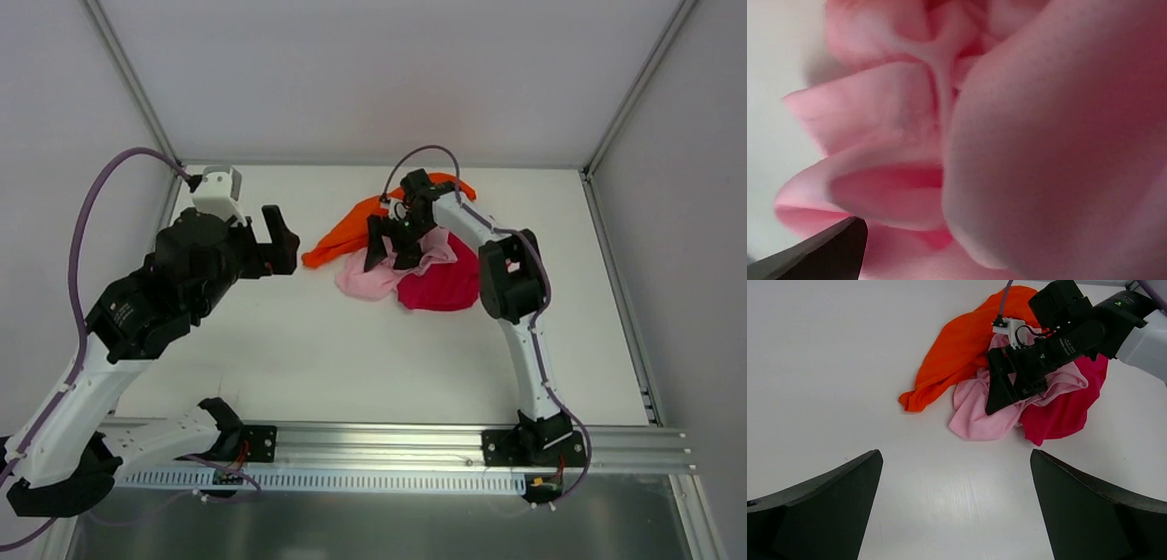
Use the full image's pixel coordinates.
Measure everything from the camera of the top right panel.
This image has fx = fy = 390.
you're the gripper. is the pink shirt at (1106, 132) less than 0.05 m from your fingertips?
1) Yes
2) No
2
